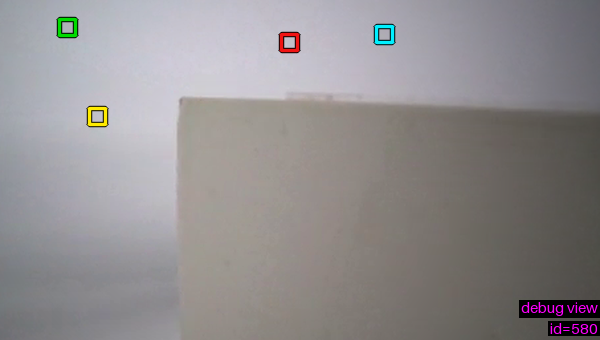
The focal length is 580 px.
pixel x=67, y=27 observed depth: 19.0 cm.
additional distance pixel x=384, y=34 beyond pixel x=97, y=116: 3.4 cm.
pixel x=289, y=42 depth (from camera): 22.4 cm.
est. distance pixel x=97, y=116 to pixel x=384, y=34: 11.7 cm.
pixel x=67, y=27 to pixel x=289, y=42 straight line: 7.8 cm.
